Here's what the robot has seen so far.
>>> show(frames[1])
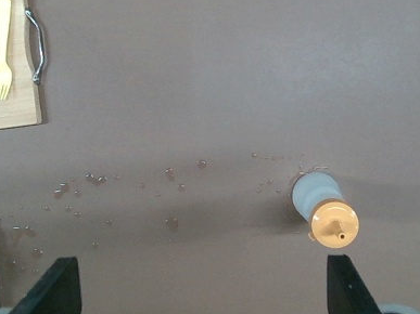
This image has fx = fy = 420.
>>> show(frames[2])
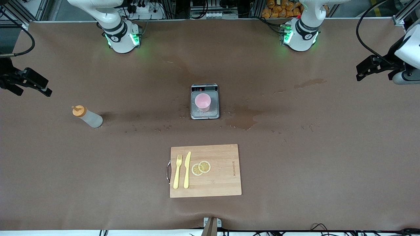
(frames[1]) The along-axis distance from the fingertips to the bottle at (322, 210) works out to 29.3 cm.
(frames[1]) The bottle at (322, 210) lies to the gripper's right.
